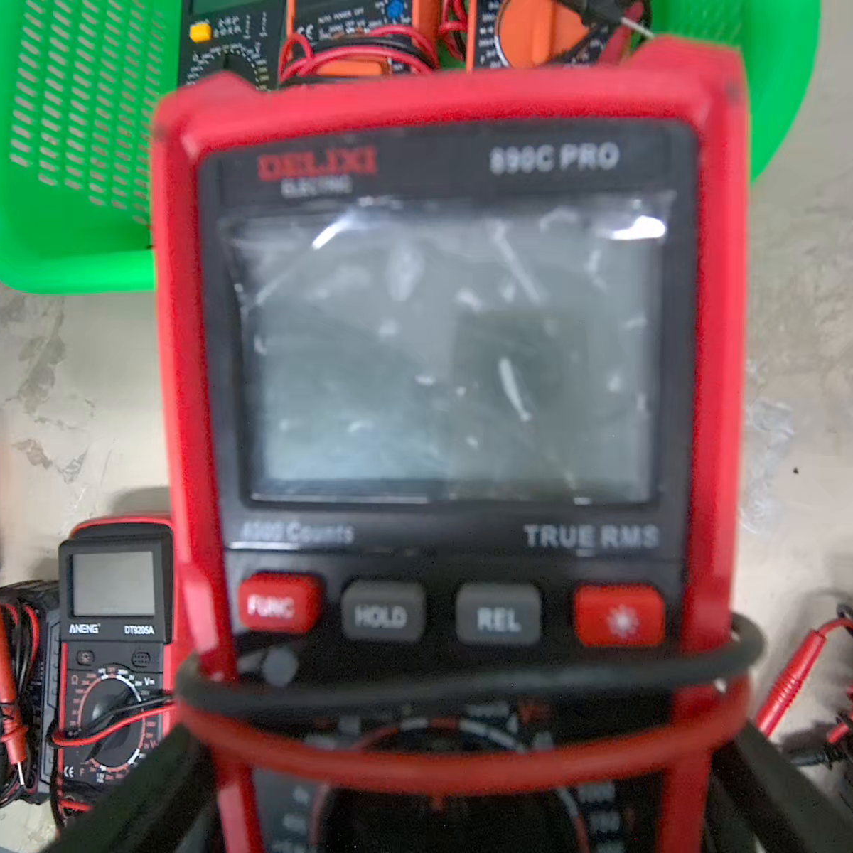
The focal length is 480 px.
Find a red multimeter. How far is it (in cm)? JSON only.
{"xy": [450, 345], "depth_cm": 6.7}
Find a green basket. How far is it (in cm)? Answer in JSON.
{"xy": [70, 66], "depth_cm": 27.7}
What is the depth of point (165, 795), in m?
0.070
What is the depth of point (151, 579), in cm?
27.4
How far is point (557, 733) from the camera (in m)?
0.067
